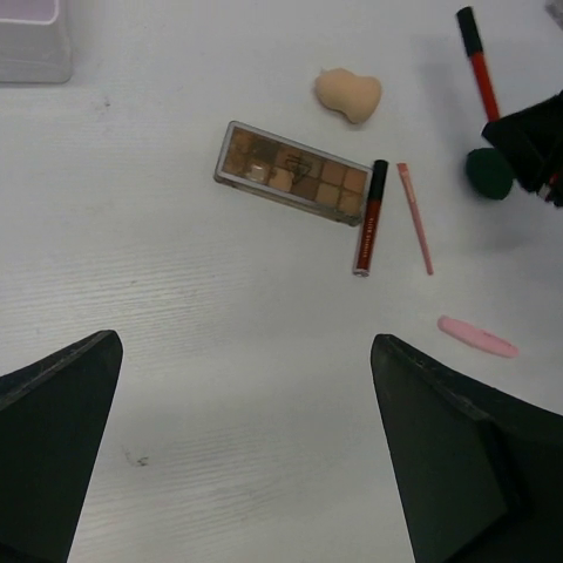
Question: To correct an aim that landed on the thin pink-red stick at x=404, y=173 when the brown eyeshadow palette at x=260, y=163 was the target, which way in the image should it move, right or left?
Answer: left

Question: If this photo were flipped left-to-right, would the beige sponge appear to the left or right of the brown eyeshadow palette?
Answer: left

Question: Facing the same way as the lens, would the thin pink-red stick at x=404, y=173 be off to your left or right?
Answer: right

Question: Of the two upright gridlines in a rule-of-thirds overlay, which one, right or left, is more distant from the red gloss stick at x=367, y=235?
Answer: left

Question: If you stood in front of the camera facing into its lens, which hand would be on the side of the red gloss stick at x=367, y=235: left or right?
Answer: left

